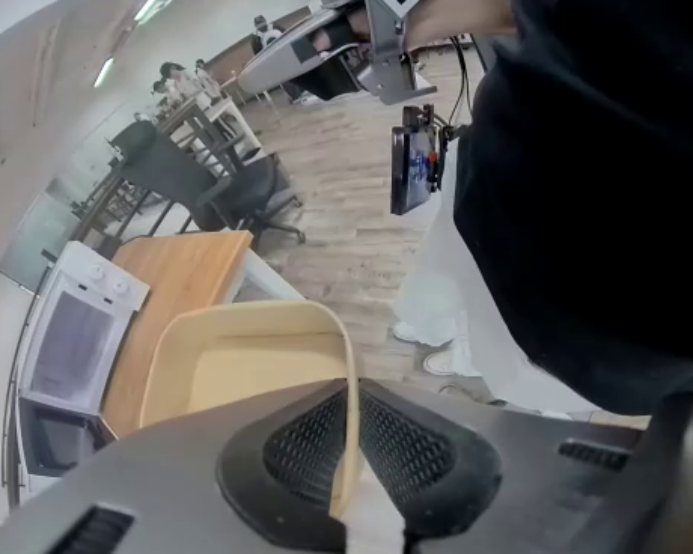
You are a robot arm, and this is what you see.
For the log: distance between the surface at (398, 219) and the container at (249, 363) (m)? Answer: Around 1.282m
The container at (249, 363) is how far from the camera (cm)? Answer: Around 16.3cm
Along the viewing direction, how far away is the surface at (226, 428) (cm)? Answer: Around 6.3cm
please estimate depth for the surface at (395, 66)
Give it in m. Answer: Around 0.158m
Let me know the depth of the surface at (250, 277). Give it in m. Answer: Around 0.576m
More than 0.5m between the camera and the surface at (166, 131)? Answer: Yes
